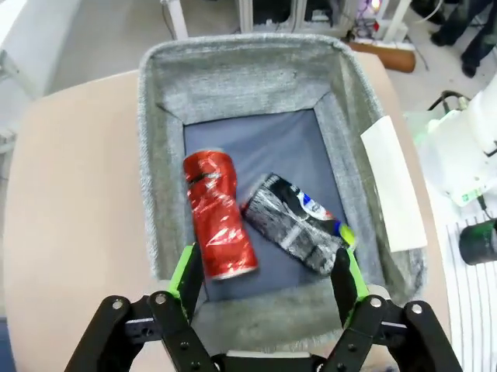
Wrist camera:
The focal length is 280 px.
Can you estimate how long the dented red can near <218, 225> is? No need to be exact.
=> around 121 mm
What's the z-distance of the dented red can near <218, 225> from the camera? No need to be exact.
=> I'd estimate 251 mm.
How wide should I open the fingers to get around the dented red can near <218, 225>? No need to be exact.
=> Around 45 mm, I'd say.
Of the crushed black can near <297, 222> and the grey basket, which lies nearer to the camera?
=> Pretty sure it's the crushed black can.
